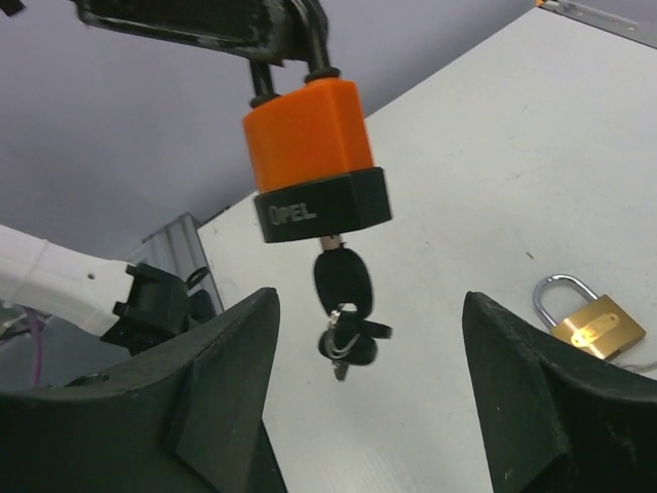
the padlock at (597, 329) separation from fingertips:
0.336 meters
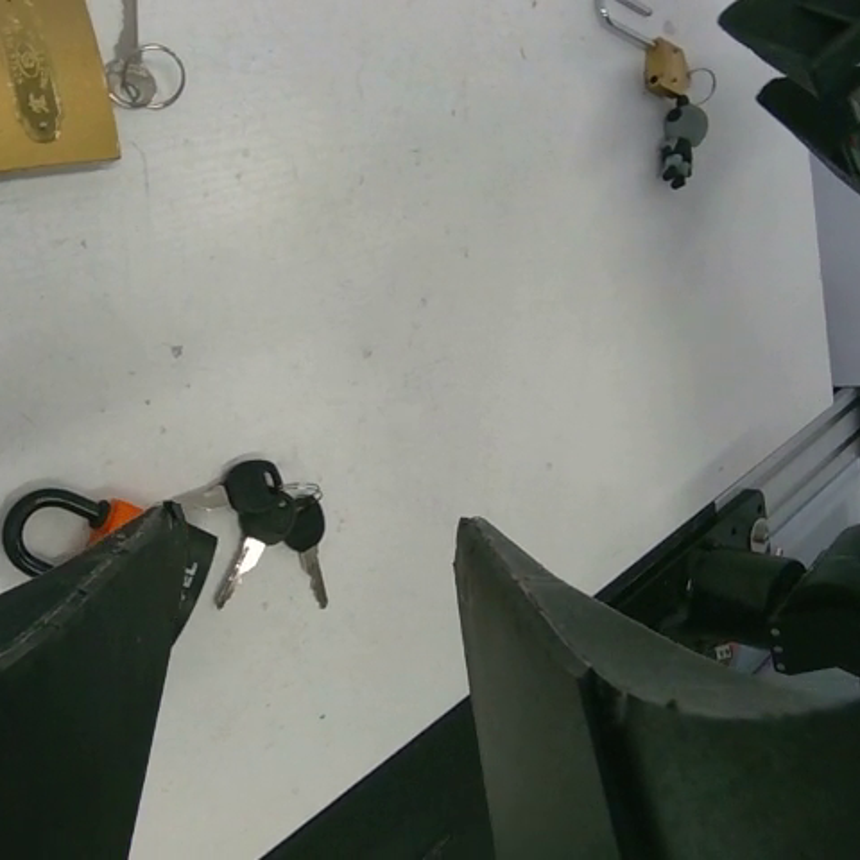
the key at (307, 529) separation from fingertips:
0.192 meters
